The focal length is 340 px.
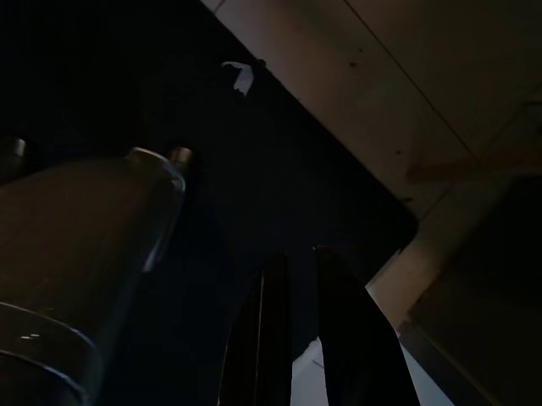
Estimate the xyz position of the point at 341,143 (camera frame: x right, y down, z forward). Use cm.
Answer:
(12.7, -10.0, 62.0)

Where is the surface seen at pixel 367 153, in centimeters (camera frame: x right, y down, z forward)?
(17.5, -8.3, 62.9)

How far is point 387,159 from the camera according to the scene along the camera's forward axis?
0.635 metres

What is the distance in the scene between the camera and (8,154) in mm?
554

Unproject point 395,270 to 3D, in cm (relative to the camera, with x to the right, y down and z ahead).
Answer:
(24.4, 14.0, 67.2)

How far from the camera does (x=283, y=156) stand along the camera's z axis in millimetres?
611

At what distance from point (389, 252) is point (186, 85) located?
480 millimetres

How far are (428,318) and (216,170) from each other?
0.479 meters

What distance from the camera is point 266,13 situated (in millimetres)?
565

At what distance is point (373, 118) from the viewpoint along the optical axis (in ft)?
2.031

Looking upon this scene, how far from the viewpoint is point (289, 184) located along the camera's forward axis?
0.621m

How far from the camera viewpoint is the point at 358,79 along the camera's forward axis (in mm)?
603

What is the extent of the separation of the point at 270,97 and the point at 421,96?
0.908 feet

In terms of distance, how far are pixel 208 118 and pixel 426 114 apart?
39.5cm

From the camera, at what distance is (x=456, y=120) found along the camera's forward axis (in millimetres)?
639

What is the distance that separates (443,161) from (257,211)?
0.363 metres

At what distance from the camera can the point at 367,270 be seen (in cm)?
66.3

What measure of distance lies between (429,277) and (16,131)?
786mm
